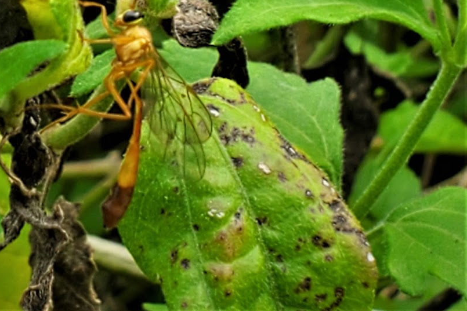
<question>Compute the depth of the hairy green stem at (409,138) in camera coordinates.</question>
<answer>6.5 in</answer>
